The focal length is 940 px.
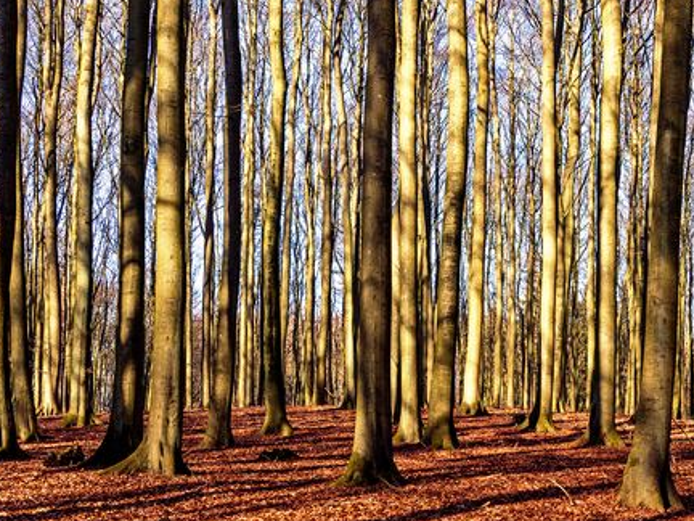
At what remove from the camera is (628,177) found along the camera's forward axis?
31.9 metres

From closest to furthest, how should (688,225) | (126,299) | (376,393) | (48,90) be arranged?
(376,393) < (126,299) < (48,90) < (688,225)

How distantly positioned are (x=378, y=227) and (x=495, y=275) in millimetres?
23617

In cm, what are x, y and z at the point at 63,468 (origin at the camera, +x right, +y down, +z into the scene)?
(-322, 243, 1135)

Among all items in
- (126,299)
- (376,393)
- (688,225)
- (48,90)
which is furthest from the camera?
(688,225)

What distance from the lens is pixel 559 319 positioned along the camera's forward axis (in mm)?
17078

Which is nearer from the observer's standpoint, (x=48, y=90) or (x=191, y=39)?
(x=48, y=90)

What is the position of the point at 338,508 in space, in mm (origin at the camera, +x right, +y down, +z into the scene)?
(-79, 2324, 8766)

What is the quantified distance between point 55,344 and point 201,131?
11.3 m

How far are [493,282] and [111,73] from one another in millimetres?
14544

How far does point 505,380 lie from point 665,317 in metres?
24.1

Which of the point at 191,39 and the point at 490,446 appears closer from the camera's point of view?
the point at 490,446

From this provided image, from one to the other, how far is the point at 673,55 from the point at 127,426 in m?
7.31

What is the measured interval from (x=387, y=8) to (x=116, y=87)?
2268 centimetres

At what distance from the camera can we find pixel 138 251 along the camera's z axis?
12.7m

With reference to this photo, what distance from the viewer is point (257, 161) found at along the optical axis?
2883 cm

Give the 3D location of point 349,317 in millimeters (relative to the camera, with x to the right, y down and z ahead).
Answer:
(98, 1390, 22936)

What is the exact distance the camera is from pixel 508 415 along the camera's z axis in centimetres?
2047

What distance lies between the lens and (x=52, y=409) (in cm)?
2765

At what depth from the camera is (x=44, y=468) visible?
1142cm

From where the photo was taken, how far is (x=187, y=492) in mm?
9725

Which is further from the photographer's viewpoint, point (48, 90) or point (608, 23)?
point (48, 90)

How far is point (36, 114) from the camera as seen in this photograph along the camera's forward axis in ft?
97.6
